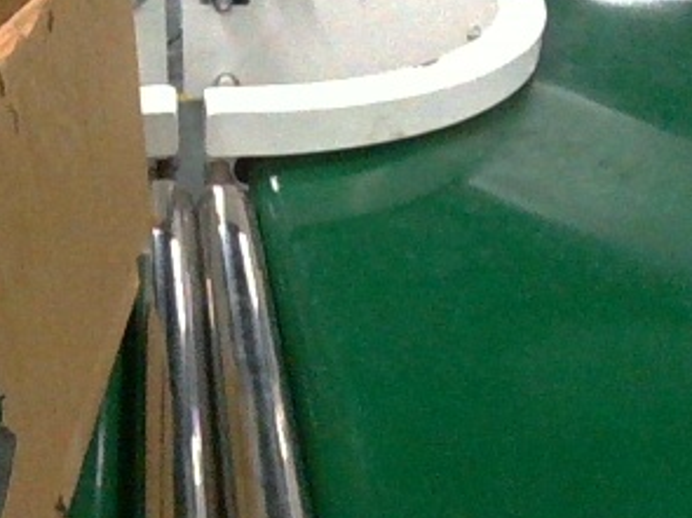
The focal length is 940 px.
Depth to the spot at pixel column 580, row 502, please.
0.398 metres, roughly.
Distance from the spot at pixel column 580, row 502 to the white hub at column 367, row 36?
0.742 metres
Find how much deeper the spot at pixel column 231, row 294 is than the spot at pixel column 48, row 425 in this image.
The spot at pixel column 231, row 294 is 0.200 metres farther back.
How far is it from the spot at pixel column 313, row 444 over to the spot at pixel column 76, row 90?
Roughly 0.193 metres in a straight line.
